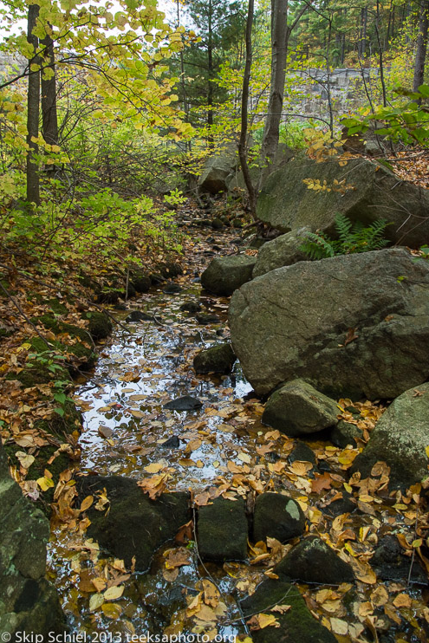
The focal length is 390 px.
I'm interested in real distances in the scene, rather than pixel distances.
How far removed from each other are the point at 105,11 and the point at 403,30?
2672 cm

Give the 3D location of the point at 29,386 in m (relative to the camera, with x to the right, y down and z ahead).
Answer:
(-1.88, 0.65, 3.99)

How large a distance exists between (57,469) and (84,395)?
55.5 inches

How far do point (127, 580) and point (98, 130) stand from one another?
9.56 metres

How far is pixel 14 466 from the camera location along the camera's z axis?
3043 mm

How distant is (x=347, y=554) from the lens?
268 centimetres

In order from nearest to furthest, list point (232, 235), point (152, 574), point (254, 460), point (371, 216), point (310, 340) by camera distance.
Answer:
point (152, 574)
point (254, 460)
point (310, 340)
point (371, 216)
point (232, 235)

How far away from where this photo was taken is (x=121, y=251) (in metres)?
8.55

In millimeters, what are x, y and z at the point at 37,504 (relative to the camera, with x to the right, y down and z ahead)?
(-1308, 1356, 2917)

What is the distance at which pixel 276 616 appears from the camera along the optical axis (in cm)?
227

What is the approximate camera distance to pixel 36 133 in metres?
5.82

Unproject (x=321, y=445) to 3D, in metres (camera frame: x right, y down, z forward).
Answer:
(1.05, 1.21, 3.82)

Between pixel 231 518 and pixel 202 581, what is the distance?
45 centimetres

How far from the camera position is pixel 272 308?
4.74 metres

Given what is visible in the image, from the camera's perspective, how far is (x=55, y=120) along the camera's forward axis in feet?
24.7

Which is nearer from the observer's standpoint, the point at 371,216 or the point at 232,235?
the point at 371,216

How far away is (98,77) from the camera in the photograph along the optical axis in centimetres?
369

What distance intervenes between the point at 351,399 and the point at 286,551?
195cm

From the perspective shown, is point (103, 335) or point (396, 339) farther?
point (103, 335)

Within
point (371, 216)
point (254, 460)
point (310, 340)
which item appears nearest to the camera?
point (254, 460)

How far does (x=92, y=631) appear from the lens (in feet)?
7.40

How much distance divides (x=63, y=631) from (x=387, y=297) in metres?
3.94

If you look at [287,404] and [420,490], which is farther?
[287,404]
